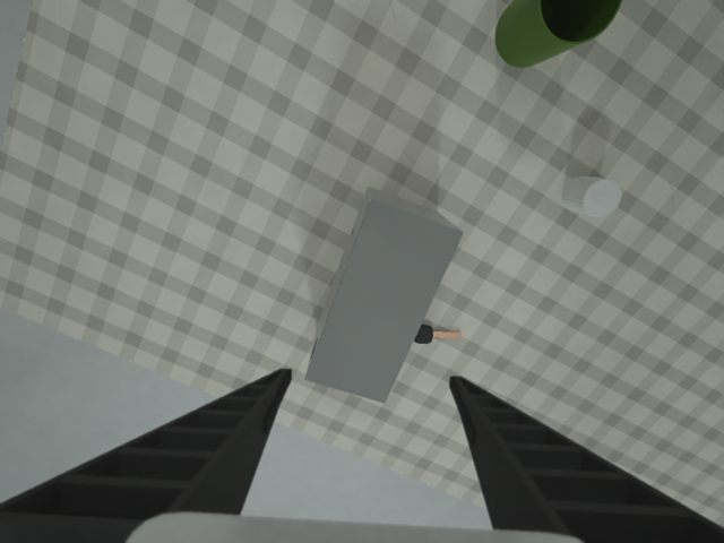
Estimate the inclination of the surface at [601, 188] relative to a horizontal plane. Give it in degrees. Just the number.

1

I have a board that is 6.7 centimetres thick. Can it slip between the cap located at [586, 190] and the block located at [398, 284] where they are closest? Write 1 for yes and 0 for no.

1

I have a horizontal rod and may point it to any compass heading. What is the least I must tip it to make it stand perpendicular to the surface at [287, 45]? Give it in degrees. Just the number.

90

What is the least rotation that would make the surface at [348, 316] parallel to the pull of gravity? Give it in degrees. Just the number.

90

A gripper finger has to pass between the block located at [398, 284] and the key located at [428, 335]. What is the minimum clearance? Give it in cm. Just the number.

2.3

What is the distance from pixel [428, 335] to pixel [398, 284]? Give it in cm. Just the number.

11.7

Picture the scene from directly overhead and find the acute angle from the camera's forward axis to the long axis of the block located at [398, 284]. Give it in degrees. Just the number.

22

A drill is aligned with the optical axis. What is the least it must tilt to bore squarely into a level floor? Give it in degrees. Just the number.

19

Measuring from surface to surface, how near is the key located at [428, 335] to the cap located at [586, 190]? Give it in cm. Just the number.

14.2

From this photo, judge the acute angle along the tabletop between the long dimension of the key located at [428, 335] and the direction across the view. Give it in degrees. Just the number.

2

